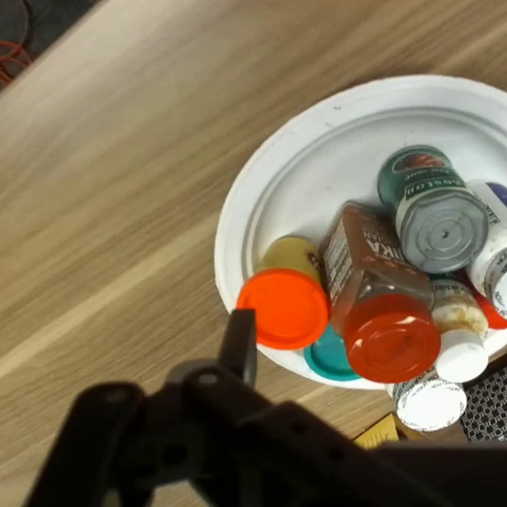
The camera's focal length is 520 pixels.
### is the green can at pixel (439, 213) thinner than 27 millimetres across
no

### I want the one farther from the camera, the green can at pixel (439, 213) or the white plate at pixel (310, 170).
the white plate

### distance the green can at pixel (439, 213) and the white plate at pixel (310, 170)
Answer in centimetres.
around 8.6 centimetres

